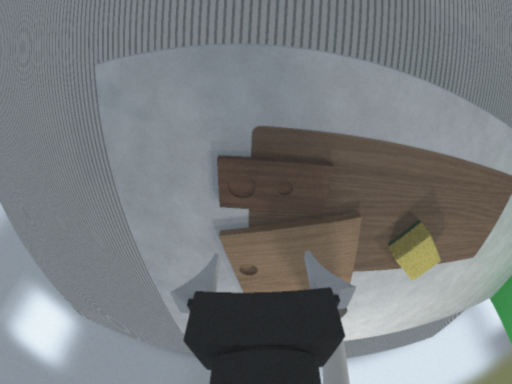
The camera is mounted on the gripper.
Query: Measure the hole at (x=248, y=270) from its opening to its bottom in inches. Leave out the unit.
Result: 0.3
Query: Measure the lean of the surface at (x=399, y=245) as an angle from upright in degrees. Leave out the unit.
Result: 1
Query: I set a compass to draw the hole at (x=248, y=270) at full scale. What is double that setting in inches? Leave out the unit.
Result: 1.2
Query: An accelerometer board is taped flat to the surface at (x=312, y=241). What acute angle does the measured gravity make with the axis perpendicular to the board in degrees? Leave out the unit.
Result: 0
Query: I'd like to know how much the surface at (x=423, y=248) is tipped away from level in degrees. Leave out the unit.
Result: 1
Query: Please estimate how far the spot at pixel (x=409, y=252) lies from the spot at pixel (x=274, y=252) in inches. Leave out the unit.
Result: 8.5
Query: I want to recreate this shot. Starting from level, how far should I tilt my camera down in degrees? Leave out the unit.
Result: 58
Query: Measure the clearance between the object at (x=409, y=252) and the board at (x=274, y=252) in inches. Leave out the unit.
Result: 2.5
